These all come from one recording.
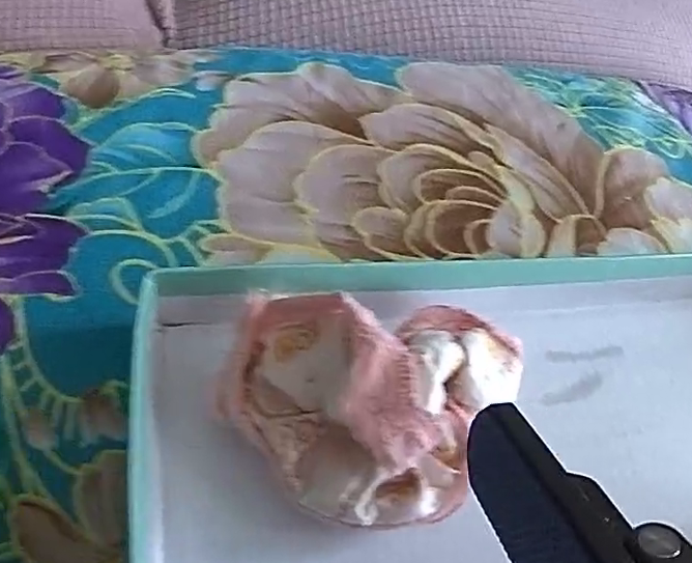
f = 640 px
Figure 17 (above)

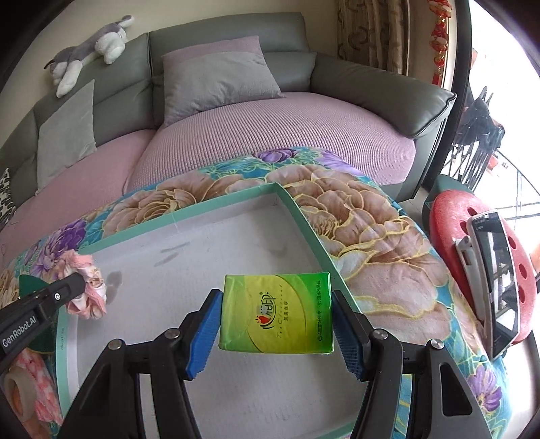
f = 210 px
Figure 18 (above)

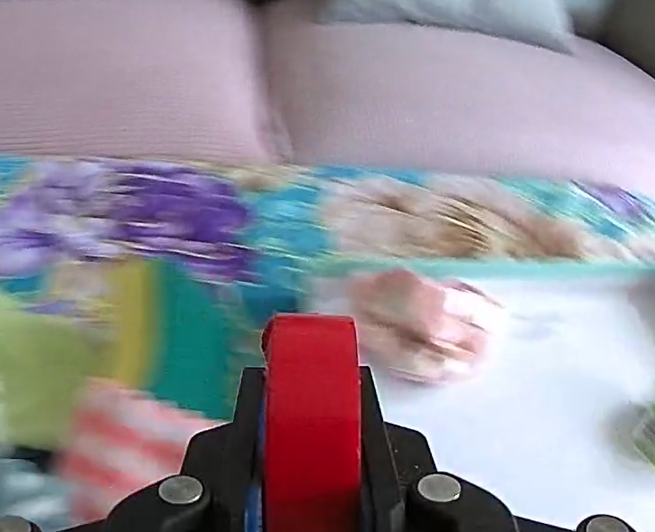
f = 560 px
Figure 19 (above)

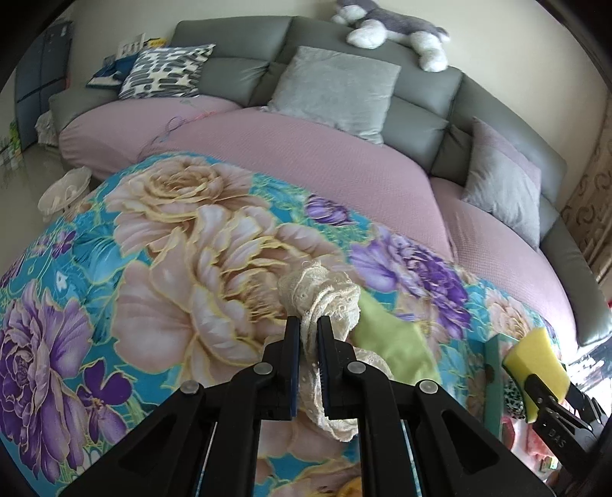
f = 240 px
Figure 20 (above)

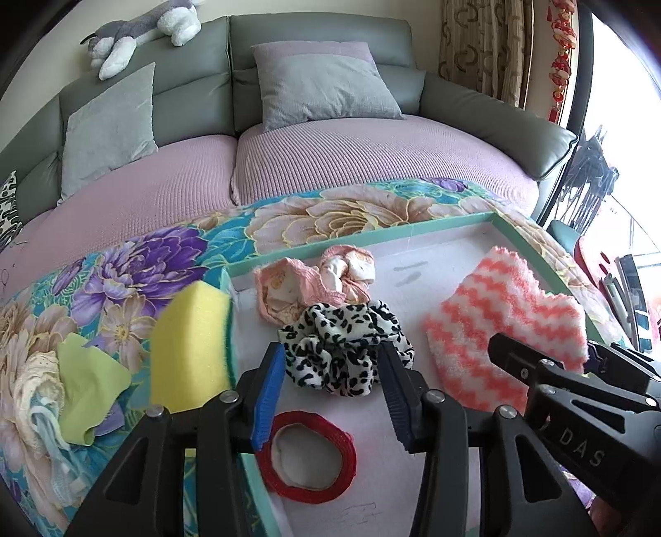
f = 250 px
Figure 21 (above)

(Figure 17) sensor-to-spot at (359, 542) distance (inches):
6.9
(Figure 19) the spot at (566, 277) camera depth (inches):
14.1
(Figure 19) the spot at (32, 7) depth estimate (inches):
24.3
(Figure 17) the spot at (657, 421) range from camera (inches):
8.5
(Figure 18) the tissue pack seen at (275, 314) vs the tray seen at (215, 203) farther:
tray
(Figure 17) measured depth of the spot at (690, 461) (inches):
8.3
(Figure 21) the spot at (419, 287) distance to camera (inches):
8.0
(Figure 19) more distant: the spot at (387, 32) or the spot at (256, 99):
spot at (387, 32)
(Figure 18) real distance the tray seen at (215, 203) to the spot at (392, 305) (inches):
7.6
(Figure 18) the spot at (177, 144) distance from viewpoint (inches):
16.0
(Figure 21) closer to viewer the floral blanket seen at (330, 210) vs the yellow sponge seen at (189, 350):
yellow sponge
